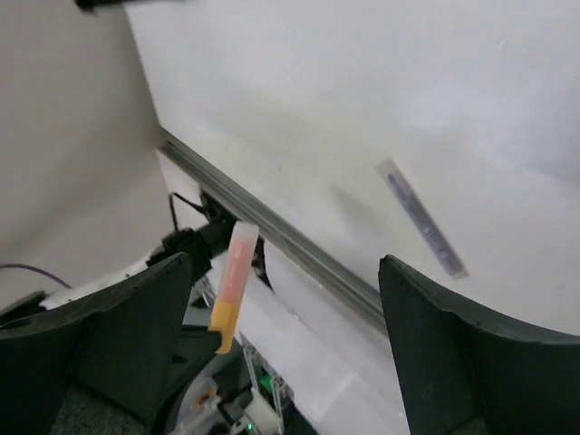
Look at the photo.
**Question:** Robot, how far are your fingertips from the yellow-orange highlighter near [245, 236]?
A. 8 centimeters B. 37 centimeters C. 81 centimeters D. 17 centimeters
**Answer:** D.

